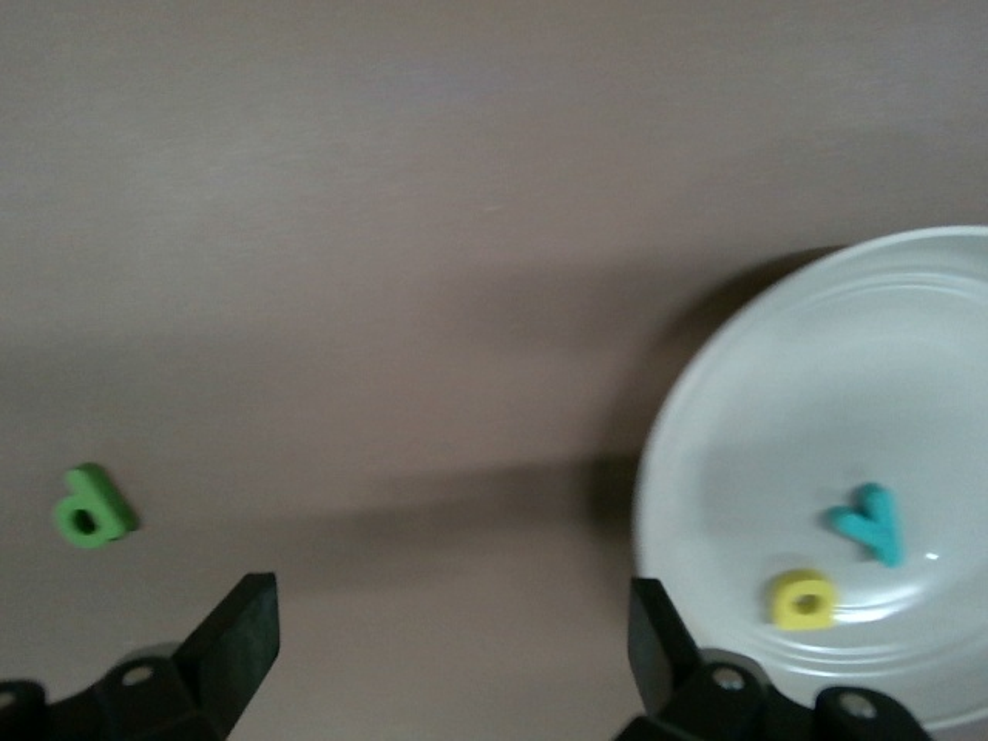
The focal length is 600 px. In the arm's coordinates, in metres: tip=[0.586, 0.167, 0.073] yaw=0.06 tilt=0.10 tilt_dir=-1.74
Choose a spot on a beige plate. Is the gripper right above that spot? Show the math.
Beige plate: at (772, 419)
Going straight down, the gripper lands at: (473, 479)
Offset right in the image ≈ 0.115 m
Offset up in the image ≈ 0.027 m
Image right, in the arm's axes = (cos(yaw), sin(yaw)) = (cos(0.06), sin(0.06)) = (0.998, 0.060)
Image up, in the arm's axes = (-sin(yaw), cos(yaw)) = (-0.060, 0.998)
Move = offset right × image right + offset up × image up = 0.115 × (0.998, 0.060) + 0.027 × (-0.060, 0.998) = (0.113, 0.034) m
Target = tip + move = (0.586, 0.167) + (0.113, 0.034) = (0.699, 0.201) m
Length of the move = √(0.113² + 0.034²) = 0.118 m
Lined up (within 0.02 m)? 0.118 ≥ 0.02, so no
